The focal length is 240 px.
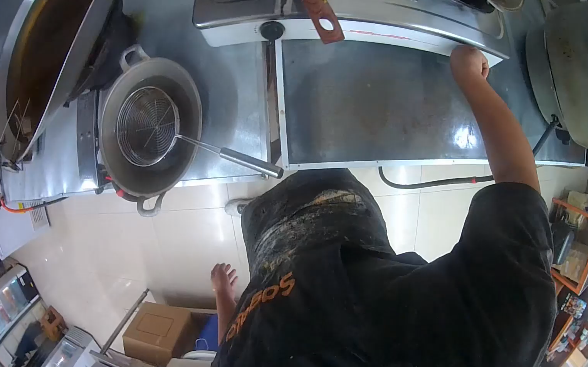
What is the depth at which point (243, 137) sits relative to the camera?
0.47 meters

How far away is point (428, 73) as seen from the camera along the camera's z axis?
43.8 centimetres

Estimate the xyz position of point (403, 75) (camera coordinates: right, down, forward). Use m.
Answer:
(0.237, -0.241, 0.444)

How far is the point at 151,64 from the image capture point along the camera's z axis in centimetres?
38.0

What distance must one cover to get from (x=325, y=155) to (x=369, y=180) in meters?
1.07

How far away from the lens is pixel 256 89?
1.471 ft

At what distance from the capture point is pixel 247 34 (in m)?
0.37

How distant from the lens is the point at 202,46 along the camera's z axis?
0.44 meters

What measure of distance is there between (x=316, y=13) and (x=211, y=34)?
0.22 m

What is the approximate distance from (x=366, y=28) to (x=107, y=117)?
1.934 ft

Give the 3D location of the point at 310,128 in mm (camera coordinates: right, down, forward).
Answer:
(32, -111, 474)

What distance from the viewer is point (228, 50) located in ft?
1.42

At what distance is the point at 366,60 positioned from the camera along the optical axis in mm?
437

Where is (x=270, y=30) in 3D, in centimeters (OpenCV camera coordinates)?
(-4.5, -27.4, 36.0)

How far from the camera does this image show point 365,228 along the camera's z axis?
0.36 metres
